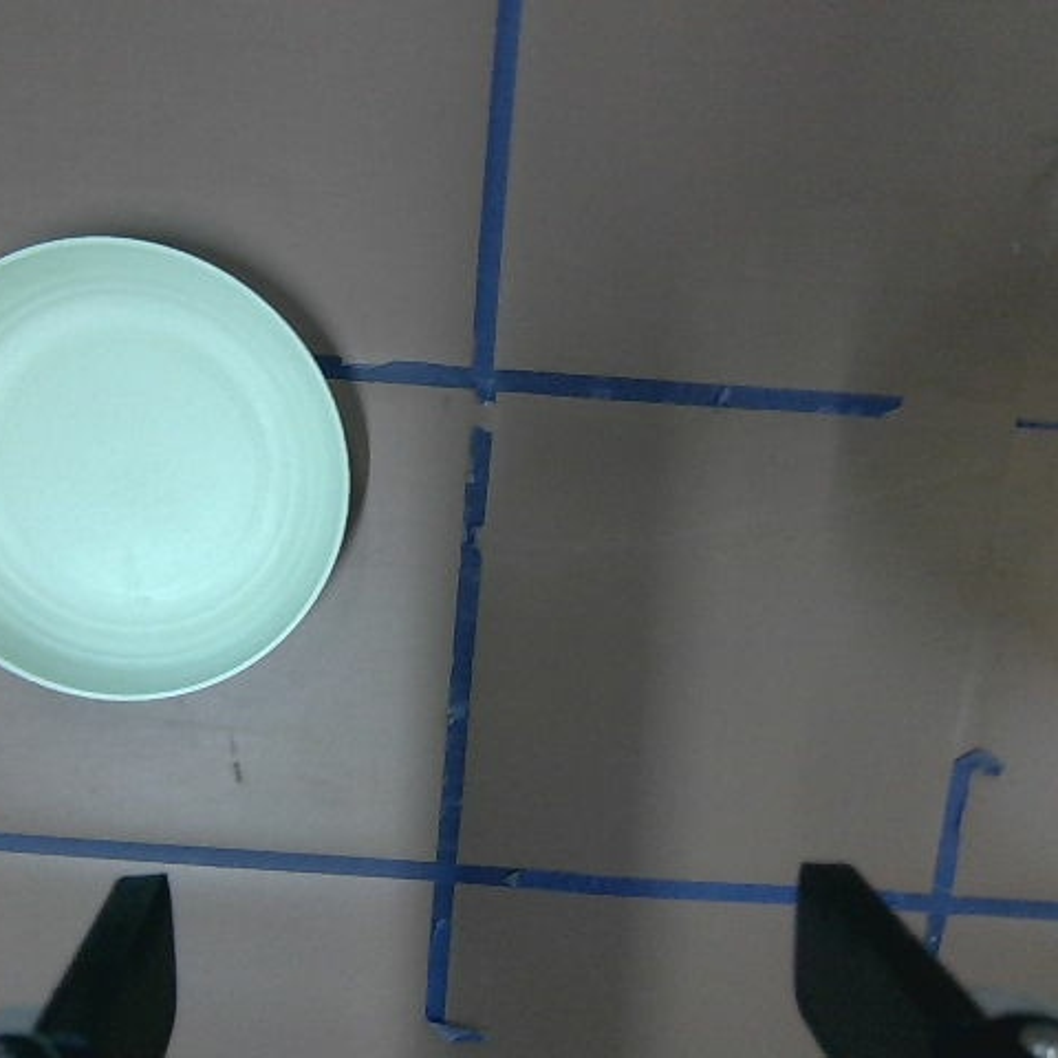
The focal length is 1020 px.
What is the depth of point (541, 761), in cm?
48.9
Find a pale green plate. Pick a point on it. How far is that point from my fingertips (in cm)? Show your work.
Where the fingertips would meet: at (477, 899), depth ≈ 16.0 cm
Pale green plate: at (115, 457), depth ≈ 46.0 cm
Ahead = object depth − fingertip depth = 46.0 − 16.0 = 30.0 cm
Right of the fingertips ≈ -13.9 cm
Down from the fingertips ≈ -9.1 cm
Distance = √(ahead² + right² + down²) = √(30.0² + (-13.9)² + (-9.1)²) = 34.3 cm
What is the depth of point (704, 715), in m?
0.484
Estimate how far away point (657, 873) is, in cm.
49.9
